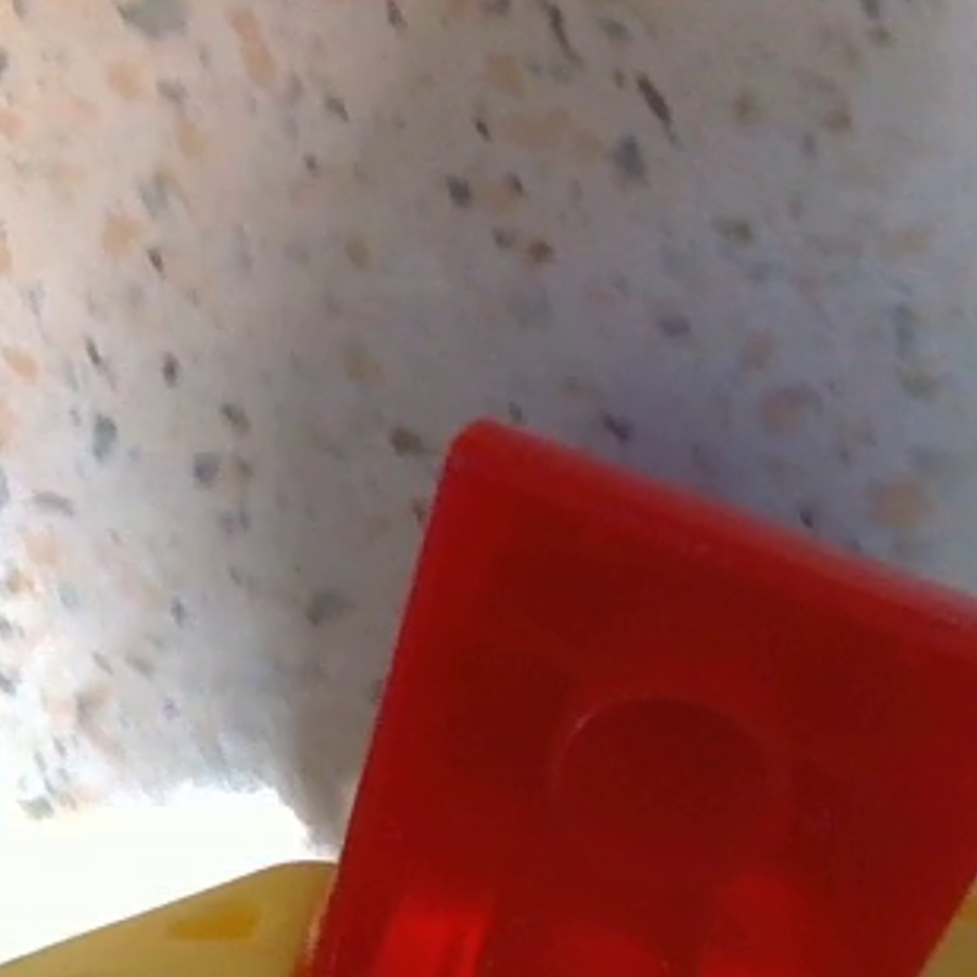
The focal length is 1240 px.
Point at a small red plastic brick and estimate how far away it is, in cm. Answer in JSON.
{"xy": [697, 769], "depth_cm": 6.0}
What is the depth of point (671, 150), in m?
0.079
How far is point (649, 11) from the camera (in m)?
0.076
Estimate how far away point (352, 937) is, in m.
0.069
